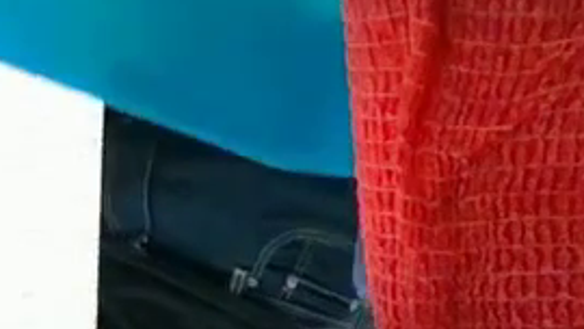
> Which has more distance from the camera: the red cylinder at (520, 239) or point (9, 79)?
point (9, 79)
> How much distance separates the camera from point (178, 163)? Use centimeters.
60.6 centimetres
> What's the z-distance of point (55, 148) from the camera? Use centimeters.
25.2 centimetres
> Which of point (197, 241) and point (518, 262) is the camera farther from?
point (197, 241)
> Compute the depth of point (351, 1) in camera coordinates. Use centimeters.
8.5 centimetres
